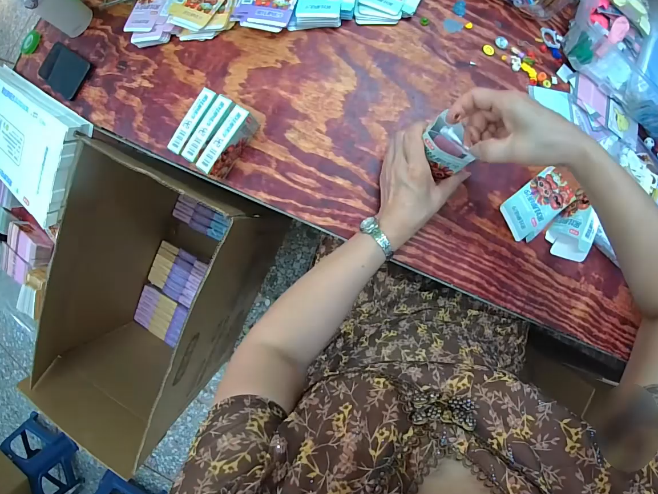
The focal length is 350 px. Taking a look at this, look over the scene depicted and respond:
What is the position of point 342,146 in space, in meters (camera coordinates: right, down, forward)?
(0.018, -0.136, 0.465)

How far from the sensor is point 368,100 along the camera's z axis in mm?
459

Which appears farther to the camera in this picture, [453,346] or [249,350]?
[453,346]

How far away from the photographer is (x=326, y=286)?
36.9 cm

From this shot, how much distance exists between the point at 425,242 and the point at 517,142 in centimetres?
21.3

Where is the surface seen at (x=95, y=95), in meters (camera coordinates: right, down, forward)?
(-0.419, -0.260, 0.476)

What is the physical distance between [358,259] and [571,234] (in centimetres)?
31.5

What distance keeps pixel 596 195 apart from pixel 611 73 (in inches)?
15.31

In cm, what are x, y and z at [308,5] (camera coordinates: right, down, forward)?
(-3.8, -35.4, 42.7)

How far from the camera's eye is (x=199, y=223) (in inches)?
39.89

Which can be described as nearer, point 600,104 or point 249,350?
point 249,350

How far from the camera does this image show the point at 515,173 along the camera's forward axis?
1.513ft

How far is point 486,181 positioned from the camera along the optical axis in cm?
46.4

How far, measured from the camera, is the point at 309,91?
462mm

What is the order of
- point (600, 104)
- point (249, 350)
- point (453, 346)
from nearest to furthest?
1. point (249, 350)
2. point (453, 346)
3. point (600, 104)

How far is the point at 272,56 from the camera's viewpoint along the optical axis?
1.512ft

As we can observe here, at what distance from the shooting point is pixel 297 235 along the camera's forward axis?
1111 millimetres

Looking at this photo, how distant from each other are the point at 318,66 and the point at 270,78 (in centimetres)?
7.2

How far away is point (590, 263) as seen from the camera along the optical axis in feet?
1.521

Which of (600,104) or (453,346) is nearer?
(453,346)

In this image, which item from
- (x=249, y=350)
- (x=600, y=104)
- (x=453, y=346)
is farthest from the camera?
(x=600, y=104)

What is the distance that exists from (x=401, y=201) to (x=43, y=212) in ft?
1.961

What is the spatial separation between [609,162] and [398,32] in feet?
1.210
